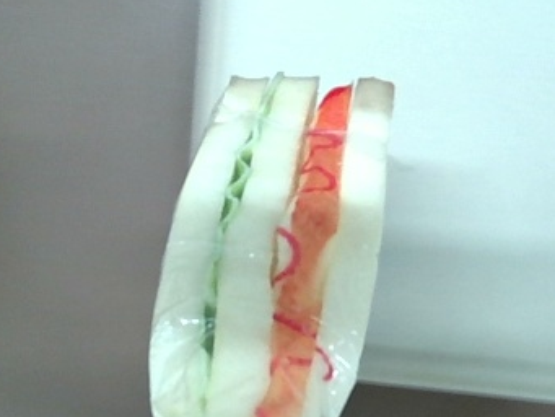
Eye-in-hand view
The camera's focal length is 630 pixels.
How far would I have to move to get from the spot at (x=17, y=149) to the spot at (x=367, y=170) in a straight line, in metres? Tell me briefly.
roughly 0.262 meters
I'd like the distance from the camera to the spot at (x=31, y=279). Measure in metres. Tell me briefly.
0.361 meters.
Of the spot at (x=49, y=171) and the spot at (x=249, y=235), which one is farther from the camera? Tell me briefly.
I think the spot at (x=49, y=171).
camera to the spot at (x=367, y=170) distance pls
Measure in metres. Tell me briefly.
The spot at (x=367, y=170) sits about 0.144 meters away.
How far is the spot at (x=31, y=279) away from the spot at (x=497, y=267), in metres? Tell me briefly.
Estimated: 0.261 meters.
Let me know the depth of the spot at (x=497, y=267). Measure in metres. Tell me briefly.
It's 0.341 meters away.
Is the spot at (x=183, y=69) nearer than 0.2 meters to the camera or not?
No.
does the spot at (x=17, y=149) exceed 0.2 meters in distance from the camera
Yes.
